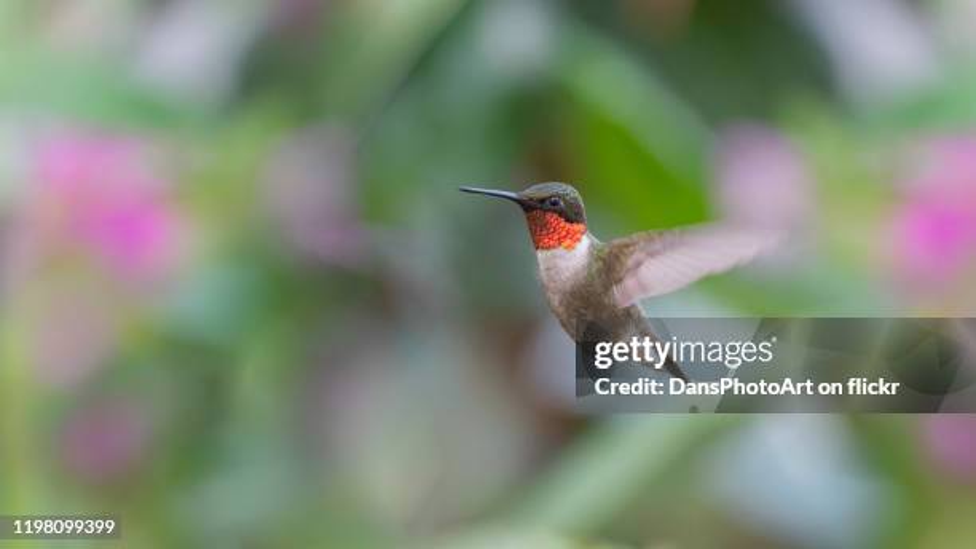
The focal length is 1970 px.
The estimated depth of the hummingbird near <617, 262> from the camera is 51.5 centimetres.
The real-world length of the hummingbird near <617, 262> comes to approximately 8.3 centimetres.
